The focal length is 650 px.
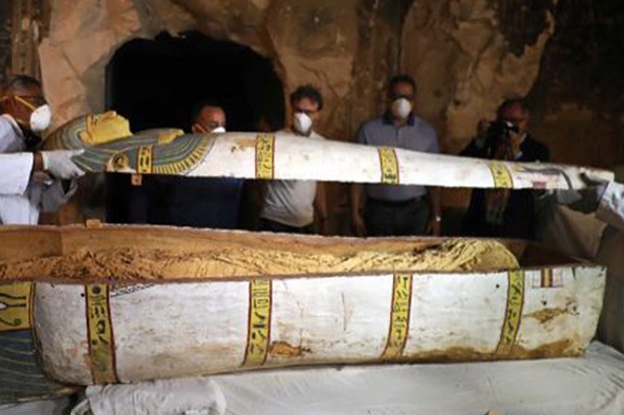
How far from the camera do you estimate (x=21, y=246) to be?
3.00m

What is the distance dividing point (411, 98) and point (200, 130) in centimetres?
154

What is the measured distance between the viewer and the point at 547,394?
2.61m

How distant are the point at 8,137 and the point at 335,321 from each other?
6.03 ft

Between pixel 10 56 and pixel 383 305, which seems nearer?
pixel 383 305

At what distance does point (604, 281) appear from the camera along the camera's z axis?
2.95m

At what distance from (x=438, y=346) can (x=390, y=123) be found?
2.10 m

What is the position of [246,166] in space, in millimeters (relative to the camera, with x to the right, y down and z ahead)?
(-286, -180, 2807)

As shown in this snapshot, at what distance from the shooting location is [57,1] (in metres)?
4.86

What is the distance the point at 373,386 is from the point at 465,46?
3.53 m

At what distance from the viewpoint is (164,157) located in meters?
2.78

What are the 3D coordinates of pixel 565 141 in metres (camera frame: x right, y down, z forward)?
(2.14, -0.56, 5.55)

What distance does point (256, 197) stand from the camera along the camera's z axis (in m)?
5.66

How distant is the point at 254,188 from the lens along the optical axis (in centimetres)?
563

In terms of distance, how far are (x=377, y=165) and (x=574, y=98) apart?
3286 mm

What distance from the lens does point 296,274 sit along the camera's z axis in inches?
99.6

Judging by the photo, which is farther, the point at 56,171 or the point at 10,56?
the point at 10,56

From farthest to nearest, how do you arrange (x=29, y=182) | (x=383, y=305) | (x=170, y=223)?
(x=170, y=223)
(x=29, y=182)
(x=383, y=305)

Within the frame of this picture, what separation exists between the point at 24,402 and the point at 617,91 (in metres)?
5.17

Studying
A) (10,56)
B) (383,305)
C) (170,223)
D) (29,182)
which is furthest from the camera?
(10,56)

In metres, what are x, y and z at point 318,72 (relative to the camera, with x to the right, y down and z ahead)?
(0.05, -1.13, 5.42)

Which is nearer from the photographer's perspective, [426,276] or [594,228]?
[426,276]

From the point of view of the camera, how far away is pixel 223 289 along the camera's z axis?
7.90ft
